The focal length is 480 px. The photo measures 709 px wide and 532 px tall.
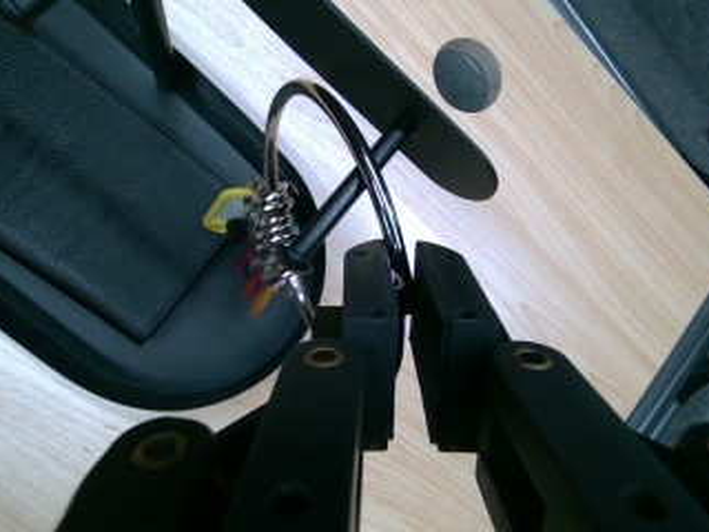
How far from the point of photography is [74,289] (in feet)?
0.844

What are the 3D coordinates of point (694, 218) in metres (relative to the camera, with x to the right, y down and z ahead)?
(0.263, -0.037, 0.366)

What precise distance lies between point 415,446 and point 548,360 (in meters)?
0.257

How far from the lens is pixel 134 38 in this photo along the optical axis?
0.851 feet

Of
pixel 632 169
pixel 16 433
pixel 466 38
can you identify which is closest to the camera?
pixel 16 433

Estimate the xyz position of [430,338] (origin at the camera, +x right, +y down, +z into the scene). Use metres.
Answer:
(0.014, 0.013, 0.086)

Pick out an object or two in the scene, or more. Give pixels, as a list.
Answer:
- tags [255, 284]
- key ring [335, 145]

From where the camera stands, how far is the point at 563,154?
1.103ft

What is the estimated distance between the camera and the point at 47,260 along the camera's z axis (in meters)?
0.254

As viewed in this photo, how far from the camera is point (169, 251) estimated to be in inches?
10.60

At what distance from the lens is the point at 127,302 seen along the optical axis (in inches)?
10.41

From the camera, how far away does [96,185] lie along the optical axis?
10.22 inches

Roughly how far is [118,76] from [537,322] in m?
0.299

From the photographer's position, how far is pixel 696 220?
1.202 ft

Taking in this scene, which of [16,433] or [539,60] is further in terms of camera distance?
[539,60]

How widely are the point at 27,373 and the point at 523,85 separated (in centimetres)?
34.8

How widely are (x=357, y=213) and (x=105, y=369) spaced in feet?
0.549

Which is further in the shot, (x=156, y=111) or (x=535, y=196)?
(x=535, y=196)
